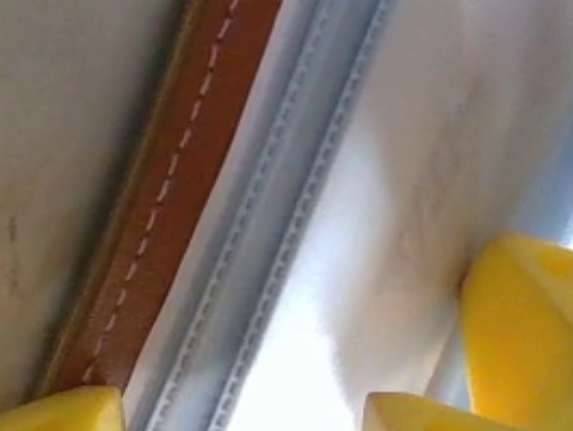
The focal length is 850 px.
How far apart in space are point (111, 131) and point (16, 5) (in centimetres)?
1.8

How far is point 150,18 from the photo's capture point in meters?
0.09

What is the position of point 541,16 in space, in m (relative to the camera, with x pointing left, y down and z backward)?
(-0.037, -0.029, -0.122)

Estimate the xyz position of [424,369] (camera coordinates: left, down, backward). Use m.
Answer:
(-0.021, 0.023, -0.136)

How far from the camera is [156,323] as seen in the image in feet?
0.30

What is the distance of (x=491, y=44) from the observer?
0.12 m

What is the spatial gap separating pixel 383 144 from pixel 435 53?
0.044 feet

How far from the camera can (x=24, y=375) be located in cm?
9.0

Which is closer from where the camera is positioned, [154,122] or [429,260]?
[154,122]

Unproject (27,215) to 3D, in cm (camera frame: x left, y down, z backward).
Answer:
(2.6, 0.0, -8.3)

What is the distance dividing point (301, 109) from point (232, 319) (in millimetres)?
25

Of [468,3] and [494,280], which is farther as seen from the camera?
[494,280]

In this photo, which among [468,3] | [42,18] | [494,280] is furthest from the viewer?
[494,280]

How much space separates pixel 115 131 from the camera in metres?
0.09

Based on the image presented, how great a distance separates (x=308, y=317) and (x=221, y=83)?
35 mm

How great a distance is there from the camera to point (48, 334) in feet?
0.30

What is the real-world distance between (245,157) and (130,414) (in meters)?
0.03

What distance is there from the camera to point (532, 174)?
0.14m

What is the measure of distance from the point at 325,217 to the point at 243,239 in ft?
0.04

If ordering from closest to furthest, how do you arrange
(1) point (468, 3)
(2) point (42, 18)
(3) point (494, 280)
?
1. (2) point (42, 18)
2. (1) point (468, 3)
3. (3) point (494, 280)

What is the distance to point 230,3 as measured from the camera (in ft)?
0.28

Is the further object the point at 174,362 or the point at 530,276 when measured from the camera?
the point at 530,276

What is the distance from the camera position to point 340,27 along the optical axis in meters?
0.09
